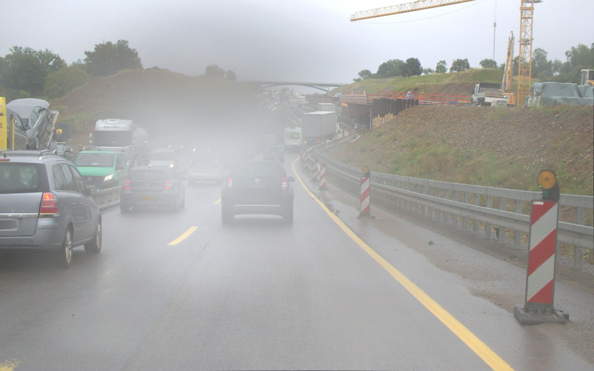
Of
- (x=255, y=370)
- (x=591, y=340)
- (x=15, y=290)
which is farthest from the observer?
(x=15, y=290)

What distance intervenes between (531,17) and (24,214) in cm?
721

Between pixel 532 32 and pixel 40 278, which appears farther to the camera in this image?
pixel 40 278

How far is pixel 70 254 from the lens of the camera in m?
14.5

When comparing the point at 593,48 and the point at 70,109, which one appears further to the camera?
the point at 70,109

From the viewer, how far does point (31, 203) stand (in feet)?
46.1

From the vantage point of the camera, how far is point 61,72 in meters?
14.1

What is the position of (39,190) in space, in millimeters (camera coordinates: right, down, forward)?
(-3411, 114, 14143)

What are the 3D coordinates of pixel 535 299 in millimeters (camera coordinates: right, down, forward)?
(2382, 1161, 10509)

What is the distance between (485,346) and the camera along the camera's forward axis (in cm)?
915

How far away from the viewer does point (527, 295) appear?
1048 cm

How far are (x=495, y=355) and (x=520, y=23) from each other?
3.52 metres

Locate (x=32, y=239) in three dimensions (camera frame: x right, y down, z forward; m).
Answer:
(-3.49, 0.76, 14.05)

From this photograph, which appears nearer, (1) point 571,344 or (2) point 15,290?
(1) point 571,344

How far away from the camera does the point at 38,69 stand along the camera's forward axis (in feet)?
46.1

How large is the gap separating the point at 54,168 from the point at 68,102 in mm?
902

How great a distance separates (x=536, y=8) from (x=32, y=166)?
7042mm

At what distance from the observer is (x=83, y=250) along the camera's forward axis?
14.2m

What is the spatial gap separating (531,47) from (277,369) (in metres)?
4.43

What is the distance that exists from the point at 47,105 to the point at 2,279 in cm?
237

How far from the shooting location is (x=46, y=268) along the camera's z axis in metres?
14.1

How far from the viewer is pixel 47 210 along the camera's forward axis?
14.0 m

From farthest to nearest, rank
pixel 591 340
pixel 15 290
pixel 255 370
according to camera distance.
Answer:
pixel 15 290
pixel 591 340
pixel 255 370
